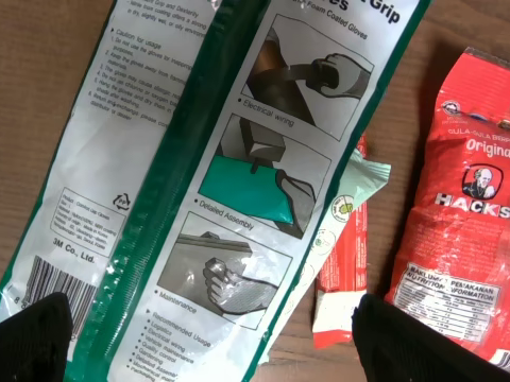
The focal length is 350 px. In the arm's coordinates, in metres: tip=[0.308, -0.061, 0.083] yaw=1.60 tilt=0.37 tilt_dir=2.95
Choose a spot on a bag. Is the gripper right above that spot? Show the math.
Bag: pixel (177, 274)
Going straight down, the gripper lands at: (196, 257)
Offset right in the image ≈ -0.008 m
Offset up in the image ≈ -0.008 m
Image right, in the arm's axes = (cos(yaw), sin(yaw)) = (cos(1.60), sin(1.60)) = (-0.029, 1.000)
Image up, in the arm's axes = (-sin(yaw), cos(yaw)) = (-1.000, -0.029)
Move = offset right · image right + offset up · image up = -0.008 · (-0.029, 1.000) + (-0.008) · (-1.000, -0.029) = (0.008, -0.008) m
Goal = tip + move = (0.308, -0.061) + (0.008, -0.008) = (0.316, -0.069) m
Distance to move = √(0.008² + (-0.008)²) = 0.011 m
Lined up (within 0.02 m)? 0.011 < 0.02, so yes
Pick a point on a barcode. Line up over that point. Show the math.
Barcode: pixel (50, 280)
Going straight down, the gripper lands at: (196, 257)
Offset right in the image ≈ -0.068 m
Offset up in the image ≈ -0.015 m
Image right, in the arm's axes = (cos(yaw), sin(yaw)) = (cos(1.60), sin(1.60)) = (-0.029, 1.000)
Image up, in the arm's axes = (-sin(yaw), cos(yaw)) = (-1.000, -0.029)
Move = offset right · image right + offset up · image up = -0.068 · (-0.029, 1.000) + (-0.015) · (-1.000, -0.029) = (0.017, -0.068) m
Goal = tip + move = (0.308, -0.061) + (0.017, -0.068) = (0.325, -0.129) m
Distance to move = √(0.017² + (-0.068)²) = 0.070 m
Lined up to begin with (within 0.02 m)? 0.070 ≥ 0.02, so no
